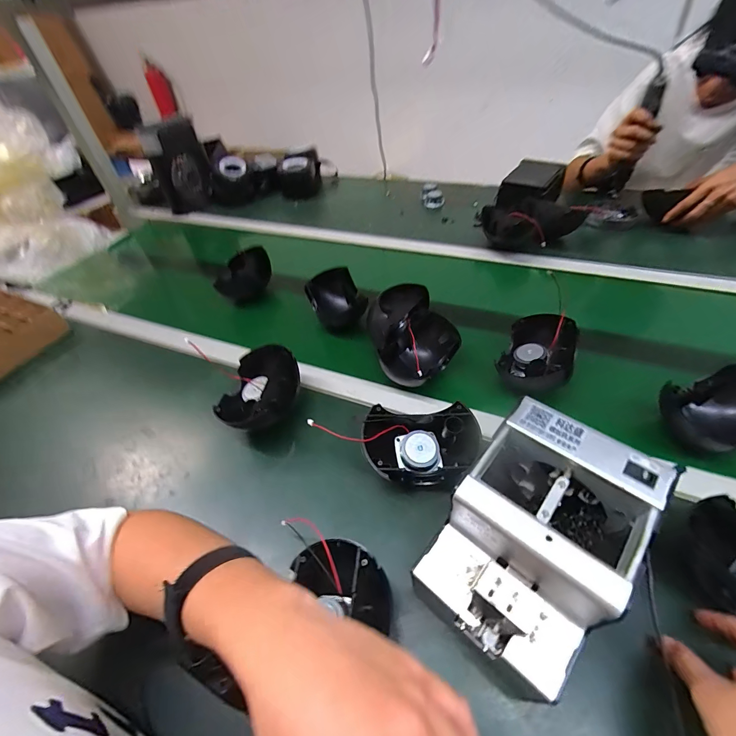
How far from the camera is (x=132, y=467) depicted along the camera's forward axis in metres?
0.489

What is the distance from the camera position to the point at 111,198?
3.916ft

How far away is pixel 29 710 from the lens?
191mm

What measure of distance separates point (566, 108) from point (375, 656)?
2092 millimetres

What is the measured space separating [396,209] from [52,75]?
0.934 meters

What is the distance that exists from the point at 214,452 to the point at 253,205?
0.880 metres

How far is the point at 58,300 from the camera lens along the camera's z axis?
799 millimetres

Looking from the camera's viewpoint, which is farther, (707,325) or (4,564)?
(707,325)

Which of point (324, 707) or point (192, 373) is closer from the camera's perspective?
point (324, 707)

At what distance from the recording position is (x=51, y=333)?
69.3 cm

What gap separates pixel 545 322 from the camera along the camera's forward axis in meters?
0.509

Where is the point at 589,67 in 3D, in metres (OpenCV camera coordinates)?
(0.882, -1.196, 1.417)

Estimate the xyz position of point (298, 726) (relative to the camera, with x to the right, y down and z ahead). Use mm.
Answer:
(-33, 169, 167)

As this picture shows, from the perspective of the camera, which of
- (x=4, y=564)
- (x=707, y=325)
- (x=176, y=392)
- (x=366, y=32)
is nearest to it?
(x=4, y=564)

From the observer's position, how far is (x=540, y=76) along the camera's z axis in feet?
4.642

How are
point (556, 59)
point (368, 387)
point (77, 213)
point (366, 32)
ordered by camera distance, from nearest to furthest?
point (368, 387)
point (366, 32)
point (77, 213)
point (556, 59)

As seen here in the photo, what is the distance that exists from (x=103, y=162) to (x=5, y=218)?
0.321 metres

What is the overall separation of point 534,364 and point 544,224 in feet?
1.399

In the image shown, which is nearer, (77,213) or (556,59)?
(77,213)

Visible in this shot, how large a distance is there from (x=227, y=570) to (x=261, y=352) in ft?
1.031

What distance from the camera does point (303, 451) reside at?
486mm

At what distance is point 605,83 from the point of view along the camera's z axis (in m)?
1.486

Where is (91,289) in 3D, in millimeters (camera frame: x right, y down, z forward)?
(-1099, -313, 1415)
